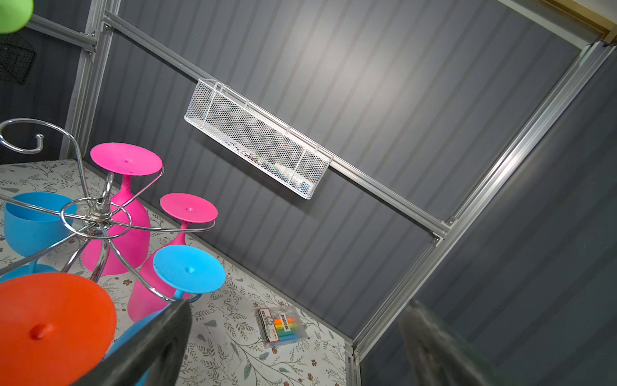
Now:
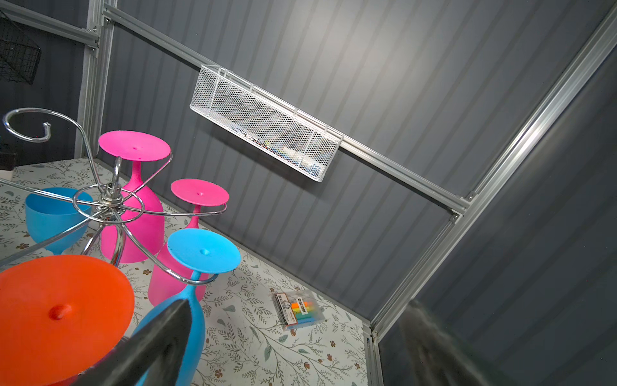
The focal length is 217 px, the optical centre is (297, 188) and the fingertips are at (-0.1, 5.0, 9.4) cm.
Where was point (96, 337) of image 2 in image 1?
[75, 357]
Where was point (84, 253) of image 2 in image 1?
[67, 268]
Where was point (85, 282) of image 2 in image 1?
[68, 301]
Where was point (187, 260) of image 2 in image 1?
[171, 278]
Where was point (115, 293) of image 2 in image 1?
[97, 312]
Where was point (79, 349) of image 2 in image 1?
[58, 369]
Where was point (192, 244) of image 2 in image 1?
[178, 262]
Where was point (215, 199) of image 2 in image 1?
[203, 216]
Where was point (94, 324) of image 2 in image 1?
[75, 344]
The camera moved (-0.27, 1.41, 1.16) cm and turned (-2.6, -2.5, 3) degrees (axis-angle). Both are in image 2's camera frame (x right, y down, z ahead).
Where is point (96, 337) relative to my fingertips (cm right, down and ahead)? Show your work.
Same point in image 1: (75, 357)
Lens distortion: small, but non-square pixels can throw off triangulation
Depth ≈ 13.6 cm
Right of the camera ≈ -12.7 cm
Down from the camera ≈ 8.9 cm
Offset = (right, down, depth) − fingertips = (-12.7, 8.9, 13.6) − (-0.1, 5.0, 9.4) = (-12.6, 3.9, 4.2) cm
Between the fingers? no
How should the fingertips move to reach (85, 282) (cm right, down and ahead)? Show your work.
Same point in image 1: (68, 301)
Lens distortion: small, but non-square pixels can throw off triangulation
Depth ≈ 15.2 cm
Right of the camera ≈ -14.9 cm
Down from the camera ≈ 6.2 cm
Offset = (right, down, depth) − fingertips = (-14.9, 6.2, 15.2) − (-0.1, 5.0, 9.4) = (-14.8, 1.2, 5.8) cm
Between the fingers? no
